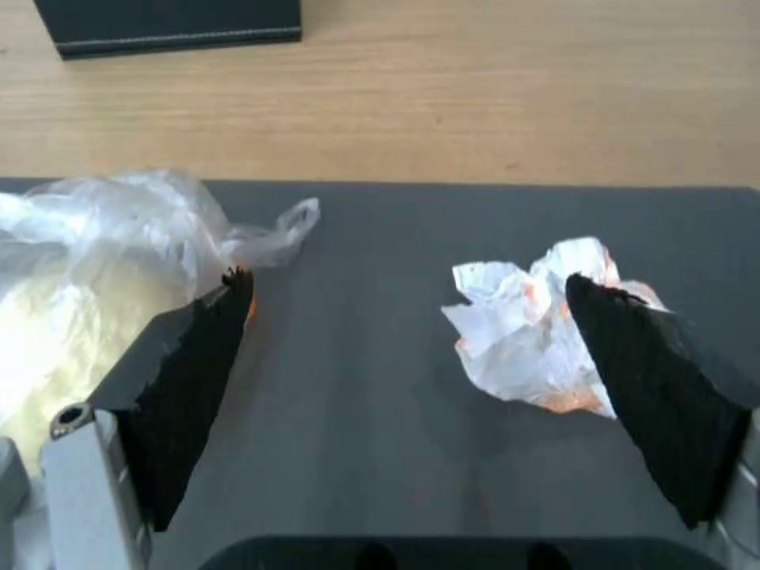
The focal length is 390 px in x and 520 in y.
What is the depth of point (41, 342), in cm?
12.7
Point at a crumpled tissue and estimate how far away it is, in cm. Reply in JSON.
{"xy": [531, 332], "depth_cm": 17.0}
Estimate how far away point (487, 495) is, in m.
0.15
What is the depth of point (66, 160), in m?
0.26
